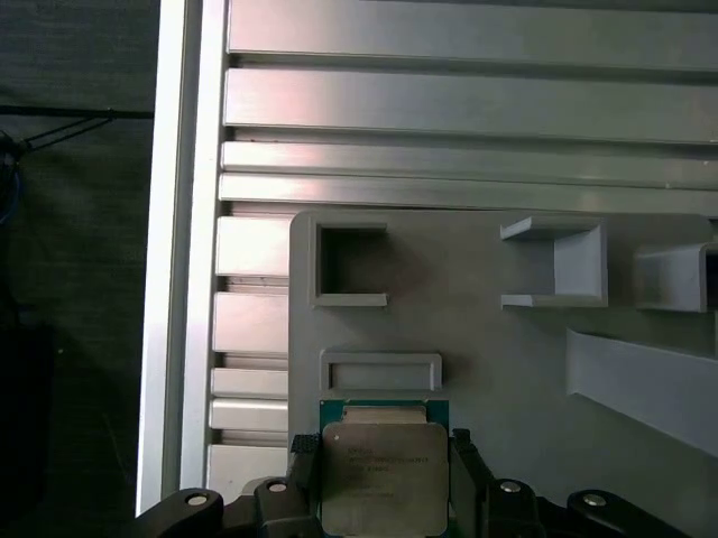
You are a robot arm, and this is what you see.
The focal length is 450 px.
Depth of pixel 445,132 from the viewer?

23.6cm

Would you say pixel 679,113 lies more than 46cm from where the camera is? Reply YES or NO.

NO

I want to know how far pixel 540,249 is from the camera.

22.6cm

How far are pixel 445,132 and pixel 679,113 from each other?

12.6cm

